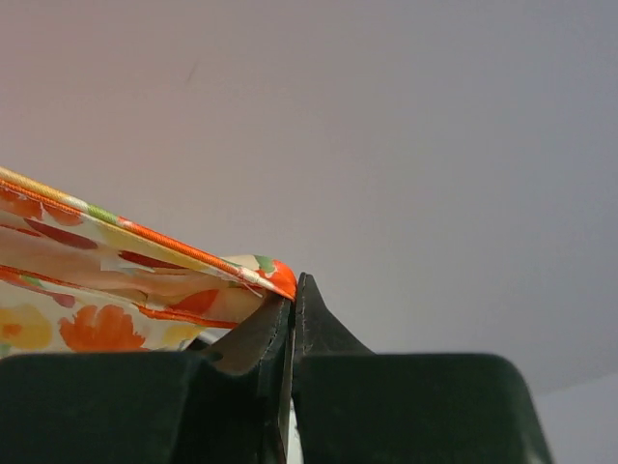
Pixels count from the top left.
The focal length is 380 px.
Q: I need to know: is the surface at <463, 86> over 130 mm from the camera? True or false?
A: True
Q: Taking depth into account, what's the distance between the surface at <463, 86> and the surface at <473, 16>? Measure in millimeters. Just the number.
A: 37
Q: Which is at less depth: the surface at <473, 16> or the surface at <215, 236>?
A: surface at <473, 16>
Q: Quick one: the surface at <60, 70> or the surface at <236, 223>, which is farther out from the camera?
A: surface at <236, 223>
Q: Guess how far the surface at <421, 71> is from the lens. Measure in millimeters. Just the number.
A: 226
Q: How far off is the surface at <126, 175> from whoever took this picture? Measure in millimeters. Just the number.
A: 309
